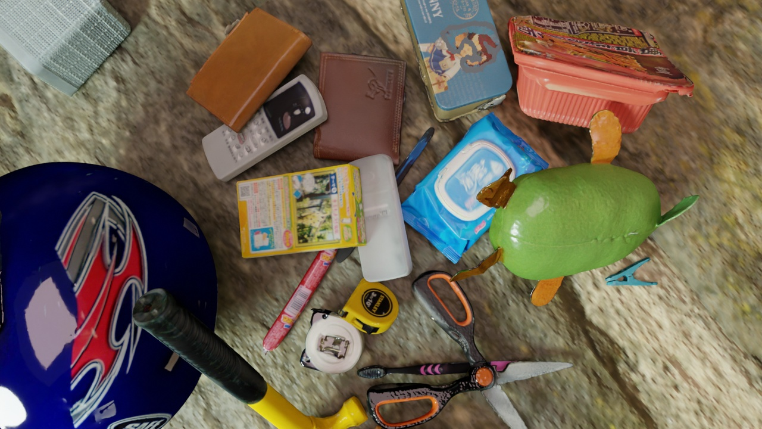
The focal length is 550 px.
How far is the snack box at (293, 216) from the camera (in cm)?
59.6
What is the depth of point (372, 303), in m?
0.58
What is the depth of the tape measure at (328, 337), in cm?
60.0
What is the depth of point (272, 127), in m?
0.60
